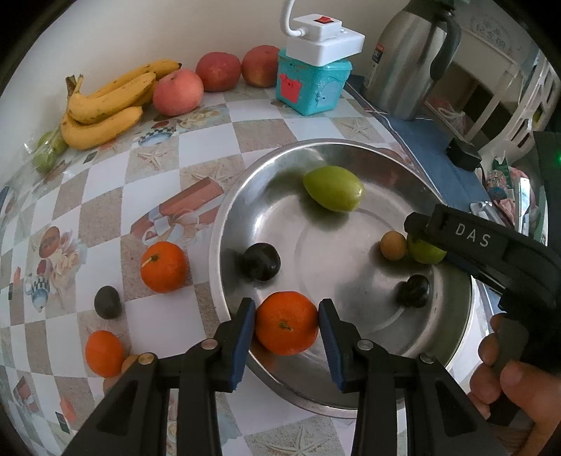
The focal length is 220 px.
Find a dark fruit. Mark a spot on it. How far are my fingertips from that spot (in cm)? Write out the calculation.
Where the fingertips would meet: pixel (283, 303), depth ~ 13.1 cm
Dark fruit: pixel (259, 260), depth ~ 14.4 cm
Forward = object depth - fingertip depth = 14.4 - 13.1 = 1.3 cm
Right of the fingertips ~ -1.6 cm
Down from the fingertips ~ -2.6 cm
Total distance = sqrt(forward**2 + right**2 + down**2) = sqrt(1.3**2 + (-1.6)**2 + (-2.6)**2) = 3.3 cm
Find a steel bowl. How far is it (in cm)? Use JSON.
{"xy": [330, 254], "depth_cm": 17.5}
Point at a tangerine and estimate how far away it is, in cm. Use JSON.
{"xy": [287, 317], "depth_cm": 10.4}
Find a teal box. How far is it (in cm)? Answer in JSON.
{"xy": [310, 89], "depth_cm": 20.9}
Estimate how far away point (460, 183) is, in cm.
25.1
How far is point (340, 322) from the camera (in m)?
0.092
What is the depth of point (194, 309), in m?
0.144
